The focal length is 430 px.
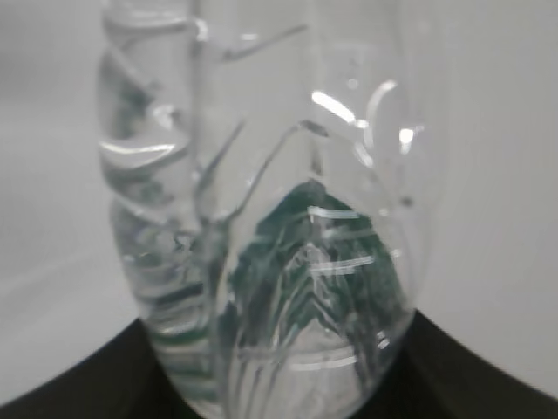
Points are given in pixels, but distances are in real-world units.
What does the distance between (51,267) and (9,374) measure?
5.5 cm

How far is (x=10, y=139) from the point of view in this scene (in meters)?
0.20

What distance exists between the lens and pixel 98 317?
269 mm

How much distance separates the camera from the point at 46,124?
0.22m

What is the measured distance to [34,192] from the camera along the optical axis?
0.22 m

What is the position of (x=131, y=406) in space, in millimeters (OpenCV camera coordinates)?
(-22, 31, 62)

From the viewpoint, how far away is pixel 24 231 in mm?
214

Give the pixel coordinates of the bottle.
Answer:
(271, 244)

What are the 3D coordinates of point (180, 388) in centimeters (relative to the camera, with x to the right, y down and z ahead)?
(-2.1, 4.1, 9.1)

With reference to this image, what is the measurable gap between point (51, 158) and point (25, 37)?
0.06 metres

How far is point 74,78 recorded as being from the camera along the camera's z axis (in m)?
0.23

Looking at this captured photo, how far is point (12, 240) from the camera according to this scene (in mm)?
208

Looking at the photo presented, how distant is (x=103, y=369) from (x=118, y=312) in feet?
0.77

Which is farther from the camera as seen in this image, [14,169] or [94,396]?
[14,169]

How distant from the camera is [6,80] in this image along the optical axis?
197 millimetres

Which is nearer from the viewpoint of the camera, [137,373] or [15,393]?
[137,373]

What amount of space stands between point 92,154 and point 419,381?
0.23 meters

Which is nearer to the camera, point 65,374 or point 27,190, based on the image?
point 65,374
